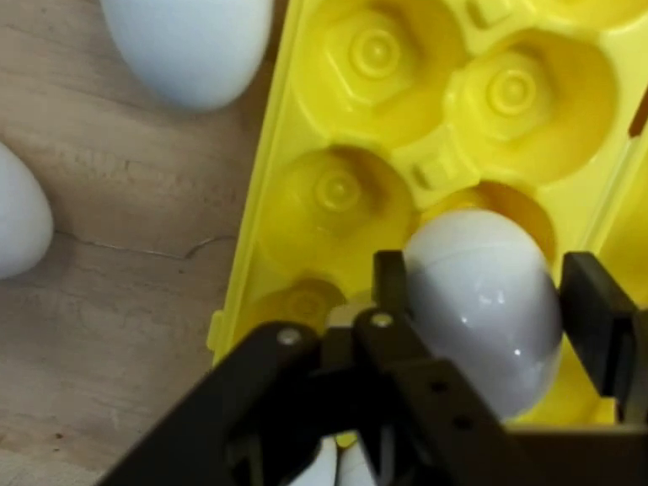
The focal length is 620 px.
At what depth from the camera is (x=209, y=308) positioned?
0.768 feet

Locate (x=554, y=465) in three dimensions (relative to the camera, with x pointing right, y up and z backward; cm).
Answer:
(3.3, -3.2, -8.7)

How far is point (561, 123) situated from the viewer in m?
0.185

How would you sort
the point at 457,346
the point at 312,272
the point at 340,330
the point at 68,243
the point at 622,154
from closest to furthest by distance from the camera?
the point at 340,330 → the point at 457,346 → the point at 622,154 → the point at 312,272 → the point at 68,243

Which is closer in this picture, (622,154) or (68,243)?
(622,154)

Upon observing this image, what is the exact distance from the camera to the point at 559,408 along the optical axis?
0.764ft

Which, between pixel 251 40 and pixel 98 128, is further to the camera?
pixel 98 128

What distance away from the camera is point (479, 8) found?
0.155m

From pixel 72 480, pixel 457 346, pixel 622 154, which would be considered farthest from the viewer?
pixel 72 480

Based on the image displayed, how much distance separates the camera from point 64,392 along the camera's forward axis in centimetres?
25.3

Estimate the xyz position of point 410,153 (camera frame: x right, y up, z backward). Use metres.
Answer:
(0.025, 0.026, -0.177)

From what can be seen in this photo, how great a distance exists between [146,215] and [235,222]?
3.1cm

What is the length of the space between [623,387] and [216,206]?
0.141 meters

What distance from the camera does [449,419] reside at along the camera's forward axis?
0.088m

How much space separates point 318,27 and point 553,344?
10.6 cm

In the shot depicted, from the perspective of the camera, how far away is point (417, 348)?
11.4 centimetres

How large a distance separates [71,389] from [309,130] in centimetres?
15.1

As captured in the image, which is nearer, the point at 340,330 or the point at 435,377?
the point at 435,377

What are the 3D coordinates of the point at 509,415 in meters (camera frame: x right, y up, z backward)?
(0.047, -0.044, -0.156)

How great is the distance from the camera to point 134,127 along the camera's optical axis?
0.678 ft

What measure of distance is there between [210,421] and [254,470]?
0.039ft

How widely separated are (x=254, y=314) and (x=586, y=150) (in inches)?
4.55

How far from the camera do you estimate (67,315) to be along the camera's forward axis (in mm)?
238
